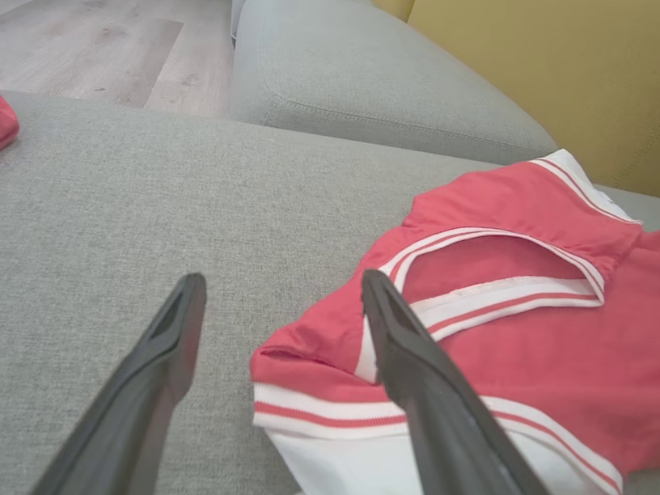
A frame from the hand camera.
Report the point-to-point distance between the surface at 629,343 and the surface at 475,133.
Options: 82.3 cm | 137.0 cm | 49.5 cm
49.5 cm

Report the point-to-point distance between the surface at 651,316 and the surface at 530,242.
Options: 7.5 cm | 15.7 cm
7.5 cm

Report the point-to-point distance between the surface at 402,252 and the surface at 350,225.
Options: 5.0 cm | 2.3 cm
5.0 cm

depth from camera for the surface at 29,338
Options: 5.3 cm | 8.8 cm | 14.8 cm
14.8 cm

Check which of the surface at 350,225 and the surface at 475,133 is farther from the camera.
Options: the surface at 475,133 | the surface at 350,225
the surface at 475,133

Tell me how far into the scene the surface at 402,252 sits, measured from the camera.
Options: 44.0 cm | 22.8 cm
22.8 cm

